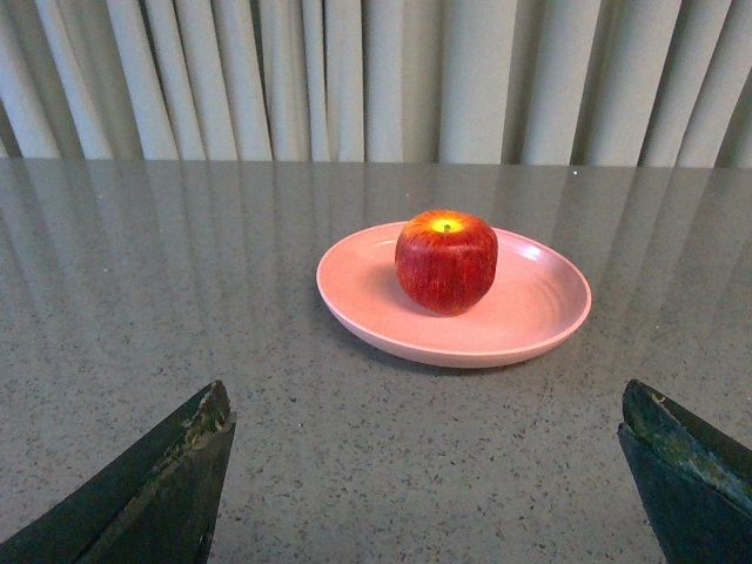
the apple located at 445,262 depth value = 300 millimeters
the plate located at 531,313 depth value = 340 millimeters
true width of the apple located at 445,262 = 67 millimeters
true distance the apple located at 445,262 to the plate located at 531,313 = 87 millimeters
